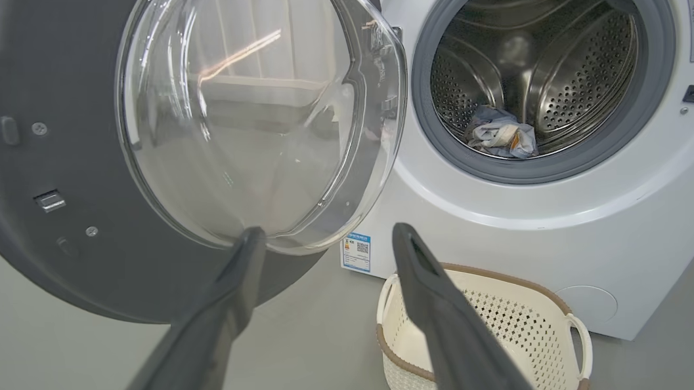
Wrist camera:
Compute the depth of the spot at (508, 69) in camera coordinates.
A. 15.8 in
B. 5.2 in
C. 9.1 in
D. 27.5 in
D. 27.5 in
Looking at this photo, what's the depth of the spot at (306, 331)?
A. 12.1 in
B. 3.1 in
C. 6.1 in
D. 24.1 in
D. 24.1 in
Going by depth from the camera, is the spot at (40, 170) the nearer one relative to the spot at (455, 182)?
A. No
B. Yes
B. Yes
